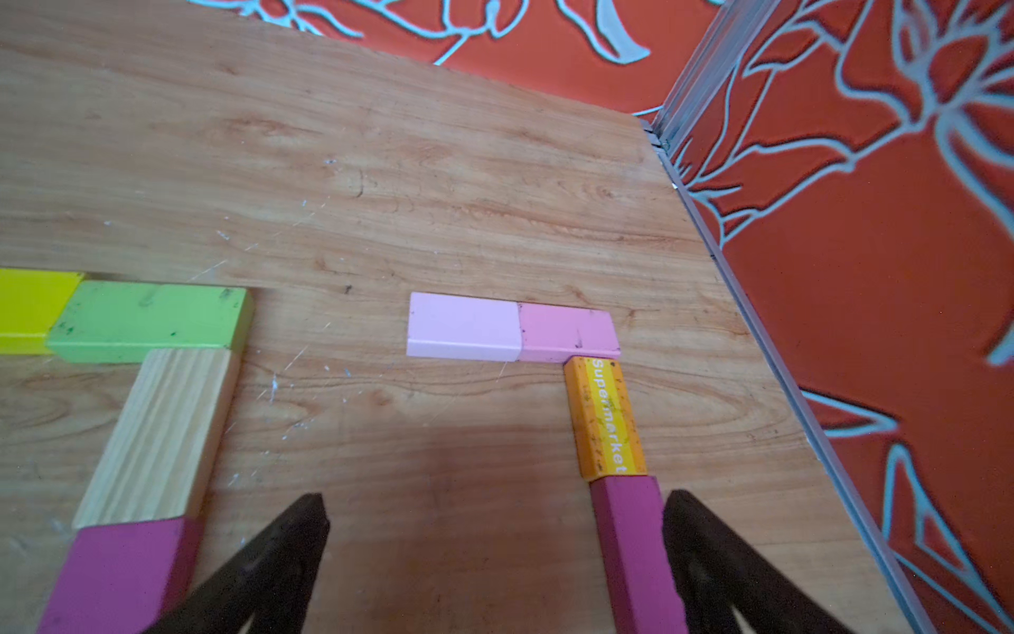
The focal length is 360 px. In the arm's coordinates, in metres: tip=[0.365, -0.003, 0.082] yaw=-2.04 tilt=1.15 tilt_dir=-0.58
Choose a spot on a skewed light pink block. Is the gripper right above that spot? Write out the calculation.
Skewed light pink block: at (456, 326)
Where the gripper would land: (461, 549)
Offset right in the image ≈ -0.012 m
Offset up in the image ≈ 0.090 m
Image right, in the arm's axes = (cos(yaw), sin(yaw)) = (cos(-2.04), sin(-2.04)) = (-0.452, -0.892)
Image up, in the arm's axes = (-sin(yaw), cos(yaw)) = (0.892, -0.452)
Move = offset right * image right + offset up * image up = -0.012 * (-0.452, -0.892) + 0.090 * (0.892, -0.452) = (0.086, -0.030) m
Target = tip + move = (0.365, -0.003) + (0.086, -0.030) = (0.451, -0.033) m
Distance to move = sqrt(0.086^2 + (-0.030)^2) = 0.091 m
Lined up (within 0.02 m)? 0.091 >= 0.02, so no
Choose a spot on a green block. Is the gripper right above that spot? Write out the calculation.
Green block: at (121, 320)
Where the gripper would land: (461, 549)
Offset right in the image ≈ -0.153 m
Offset up in the image ≈ 0.069 m
Image right, in the arm's axes = (cos(yaw), sin(yaw)) = (cos(-2.04), sin(-2.04)) = (-0.452, -0.892)
Image up, in the arm's axes = (-sin(yaw), cos(yaw)) = (0.892, -0.452)
Move = offset right * image right + offset up * image up = -0.153 * (-0.452, -0.892) + 0.069 * (0.892, -0.452) = (0.131, 0.105) m
Target = tip + move = (0.365, -0.003) + (0.131, 0.105) = (0.496, 0.102) m
Distance to move = sqrt(0.131^2 + 0.105^2) = 0.168 m
Lined up (within 0.02 m)? 0.168 >= 0.02, so no
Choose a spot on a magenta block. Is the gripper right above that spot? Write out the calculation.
Magenta block: at (646, 599)
Where the gripper would land: (461, 549)
Offset right in the image ≈ 0.073 m
Offset up in the image ≈ -0.015 m
Image right, in the arm's axes = (cos(yaw), sin(yaw)) = (cos(-2.04), sin(-2.04)) = (-0.452, -0.892)
Image up, in the arm's axes = (-sin(yaw), cos(yaw)) = (0.892, -0.452)
Move = offset right * image right + offset up * image up = 0.073 * (-0.452, -0.892) + (-0.015) * (0.892, -0.452) = (-0.046, -0.058) m
Target = tip + move = (0.365, -0.003) + (-0.046, -0.058) = (0.319, -0.061) m
Distance to move = sqrt((-0.046)^2 + (-0.058)^2) = 0.074 m
Lined up (within 0.02 m)? 0.074 >= 0.02, so no
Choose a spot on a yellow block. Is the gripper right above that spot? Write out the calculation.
Yellow block: at (610, 454)
Where the gripper would land: (461, 549)
Offset right in the image ≈ 0.068 m
Offset up in the image ≈ 0.037 m
Image right, in the arm's axes = (cos(yaw), sin(yaw)) = (cos(-2.04), sin(-2.04)) = (-0.452, -0.892)
Image up, in the arm's axes = (-sin(yaw), cos(yaw)) = (0.892, -0.452)
Move = offset right * image right + offset up * image up = 0.068 * (-0.452, -0.892) + 0.037 * (0.892, -0.452) = (0.002, -0.077) m
Target = tip + move = (0.365, -0.003) + (0.002, -0.077) = (0.367, -0.080) m
Distance to move = sqrt(0.002^2 + (-0.077)^2) = 0.077 m
Lined up (within 0.02 m)? 0.077 >= 0.02, so no
